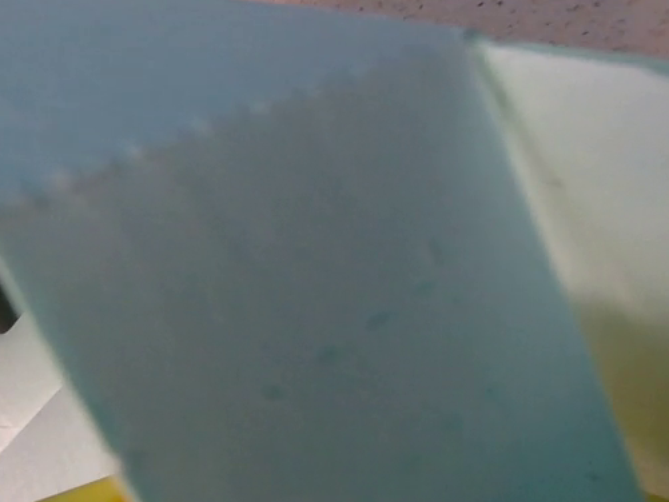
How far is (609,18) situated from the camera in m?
0.185

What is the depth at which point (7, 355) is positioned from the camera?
18.7 cm

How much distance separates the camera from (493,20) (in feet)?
0.697

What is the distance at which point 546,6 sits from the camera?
0.200 meters

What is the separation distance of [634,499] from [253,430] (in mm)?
47

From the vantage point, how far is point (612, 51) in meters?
0.181

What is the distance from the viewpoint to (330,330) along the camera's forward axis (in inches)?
1.71

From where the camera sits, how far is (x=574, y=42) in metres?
0.190

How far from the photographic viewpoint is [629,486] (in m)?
0.058

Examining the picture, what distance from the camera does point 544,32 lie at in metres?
0.198

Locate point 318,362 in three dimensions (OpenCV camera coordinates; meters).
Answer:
(-0.001, 0.009, 0.043)

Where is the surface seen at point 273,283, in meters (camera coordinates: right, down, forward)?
(-0.005, 0.003, 0.041)

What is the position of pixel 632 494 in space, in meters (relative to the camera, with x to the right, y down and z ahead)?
(0.034, 0.028, 0.058)
